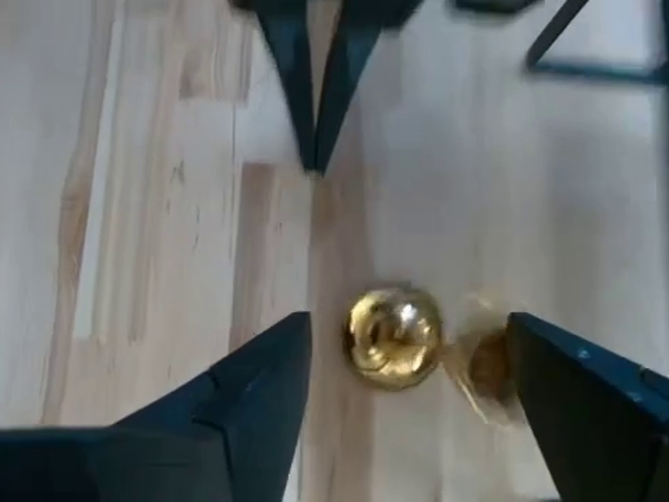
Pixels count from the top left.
By my estimate, the spot at pixel (516, 250) is 11.3 inches from the camera.
From the lens, the spot at pixel (257, 166) is about 11.2 inches away.
Between the spot at pixel (616, 388) and the spot at pixel (519, 279), the nearer to the camera turns out to be the spot at pixel (616, 388).
